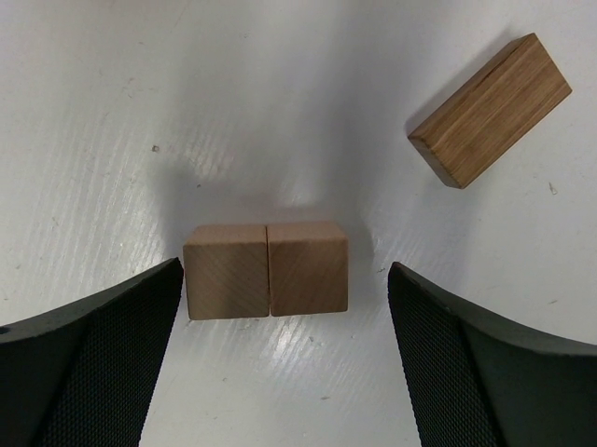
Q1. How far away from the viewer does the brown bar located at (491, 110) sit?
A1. It's about 14.4 centimeters away.

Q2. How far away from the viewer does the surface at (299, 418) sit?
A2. It's about 18.4 centimeters away.

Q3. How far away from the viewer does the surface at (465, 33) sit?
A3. It's about 15.1 centimeters away.

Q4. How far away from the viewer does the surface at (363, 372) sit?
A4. It's about 18.1 centimeters away.

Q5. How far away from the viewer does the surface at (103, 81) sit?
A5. It's about 14.2 centimeters away.

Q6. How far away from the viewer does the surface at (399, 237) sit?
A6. It's about 16.7 centimeters away.

